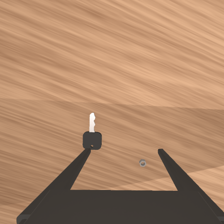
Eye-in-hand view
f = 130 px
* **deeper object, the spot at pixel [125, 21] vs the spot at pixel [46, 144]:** The spot at pixel [46, 144].
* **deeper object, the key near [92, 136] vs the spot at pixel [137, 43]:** The key near [92, 136].
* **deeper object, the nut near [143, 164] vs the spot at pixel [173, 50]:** The nut near [143, 164].
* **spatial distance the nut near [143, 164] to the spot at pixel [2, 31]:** 259mm.
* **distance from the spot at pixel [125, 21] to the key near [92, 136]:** 159mm.
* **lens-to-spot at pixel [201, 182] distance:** 193mm.
